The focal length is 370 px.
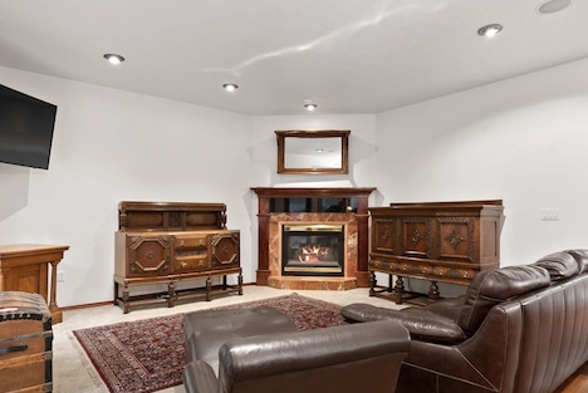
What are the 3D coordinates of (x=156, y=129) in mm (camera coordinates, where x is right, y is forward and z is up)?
(-1899, 5329, 912)

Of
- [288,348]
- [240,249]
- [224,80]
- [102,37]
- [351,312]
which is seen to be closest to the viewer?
[288,348]

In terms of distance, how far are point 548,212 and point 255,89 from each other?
3.77 meters

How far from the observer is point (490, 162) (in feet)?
14.8

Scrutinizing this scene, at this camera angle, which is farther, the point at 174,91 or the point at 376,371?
the point at 174,91

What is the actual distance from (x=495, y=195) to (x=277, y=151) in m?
3.28

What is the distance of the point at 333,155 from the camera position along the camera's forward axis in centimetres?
601

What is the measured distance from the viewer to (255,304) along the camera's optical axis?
184 inches

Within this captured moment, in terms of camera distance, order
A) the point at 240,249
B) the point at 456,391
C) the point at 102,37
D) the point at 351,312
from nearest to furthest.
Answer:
1. the point at 456,391
2. the point at 351,312
3. the point at 102,37
4. the point at 240,249

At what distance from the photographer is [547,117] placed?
4.03 meters

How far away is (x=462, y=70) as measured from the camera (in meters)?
4.21

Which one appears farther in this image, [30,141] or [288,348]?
[30,141]

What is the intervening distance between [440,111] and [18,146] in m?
4.99

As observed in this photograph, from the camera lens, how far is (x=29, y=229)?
4401mm

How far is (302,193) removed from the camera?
5.78m

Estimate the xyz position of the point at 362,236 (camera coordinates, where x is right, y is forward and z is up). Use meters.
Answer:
(1.07, 5.70, -0.63)

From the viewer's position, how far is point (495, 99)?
452cm

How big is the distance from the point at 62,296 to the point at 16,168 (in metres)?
1.56

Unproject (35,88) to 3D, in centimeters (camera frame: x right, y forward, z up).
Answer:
(-297, 452, 123)

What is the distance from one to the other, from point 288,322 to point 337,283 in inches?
118

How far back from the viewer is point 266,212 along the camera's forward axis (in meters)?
5.95

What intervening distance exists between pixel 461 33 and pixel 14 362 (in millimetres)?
4142
